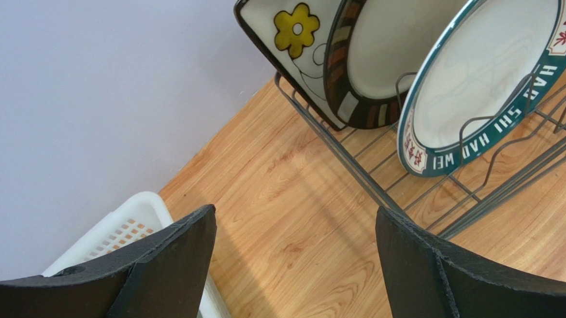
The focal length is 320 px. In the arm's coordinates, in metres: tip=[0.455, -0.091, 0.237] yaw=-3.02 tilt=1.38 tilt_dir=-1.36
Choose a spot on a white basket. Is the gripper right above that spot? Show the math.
White basket: pixel (128, 224)
Going straight down, the gripper lands at: (382, 285)
Error right in the image ≈ -0.280 m
Error up in the image ≈ 0.070 m
Image right, in the arm's axes = (cos(yaw), sin(yaw)) = (cos(-3.02), sin(-3.02)) = (-0.993, -0.121)
Image up, in the arm's axes = (-sin(yaw), cos(yaw)) = (0.121, -0.993)
Move = error right · image right + error up · image up = -0.280 · (-0.993, -0.121) + 0.070 · (0.121, -0.993) = (0.287, -0.036) m
Target = tip + move = (0.455, -0.091) + (0.287, -0.036) = (0.742, -0.127) m
Distance to move = √(0.287² + (-0.036)²) = 0.289 m
Lined up (within 0.02 m)? 0.289 ≥ 0.02, so no
